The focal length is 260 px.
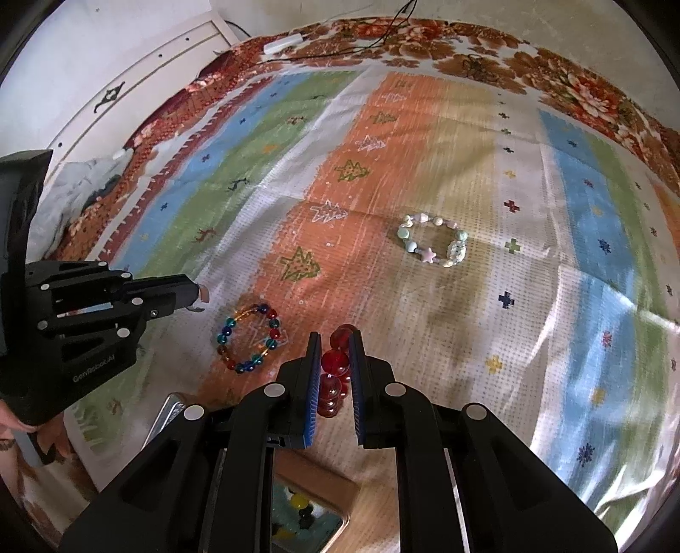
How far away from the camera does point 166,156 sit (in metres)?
0.43

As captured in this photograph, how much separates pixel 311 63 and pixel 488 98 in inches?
17.96

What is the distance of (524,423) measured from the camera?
14.2 cm

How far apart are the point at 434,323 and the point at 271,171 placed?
269mm

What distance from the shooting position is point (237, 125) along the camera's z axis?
1.350ft

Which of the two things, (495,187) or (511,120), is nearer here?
(495,187)

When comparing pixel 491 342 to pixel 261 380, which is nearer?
pixel 491 342

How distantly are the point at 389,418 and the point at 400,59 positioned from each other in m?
0.71

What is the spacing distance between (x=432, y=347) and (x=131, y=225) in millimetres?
485

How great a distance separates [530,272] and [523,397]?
0.374ft

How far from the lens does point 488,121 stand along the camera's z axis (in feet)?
1.00

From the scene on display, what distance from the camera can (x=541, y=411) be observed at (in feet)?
0.47

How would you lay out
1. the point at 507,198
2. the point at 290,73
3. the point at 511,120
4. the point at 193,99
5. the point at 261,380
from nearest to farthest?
the point at 261,380, the point at 507,198, the point at 511,120, the point at 290,73, the point at 193,99

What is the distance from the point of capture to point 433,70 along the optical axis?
0.41 meters

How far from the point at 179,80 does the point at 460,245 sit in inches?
42.40

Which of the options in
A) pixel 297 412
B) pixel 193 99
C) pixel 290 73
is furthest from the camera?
pixel 193 99

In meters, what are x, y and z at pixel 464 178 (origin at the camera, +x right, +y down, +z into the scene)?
(0.144, -0.114, 0.259)

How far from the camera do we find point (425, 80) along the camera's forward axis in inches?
15.25

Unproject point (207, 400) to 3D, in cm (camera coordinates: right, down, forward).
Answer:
(-11.9, 11.0, 19.8)

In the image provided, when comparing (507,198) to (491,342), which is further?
(507,198)

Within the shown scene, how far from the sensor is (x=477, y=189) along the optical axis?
0.25 meters

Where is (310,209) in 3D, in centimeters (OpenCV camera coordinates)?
(-3.1, -7.5, 27.6)

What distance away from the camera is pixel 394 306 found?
21.3cm
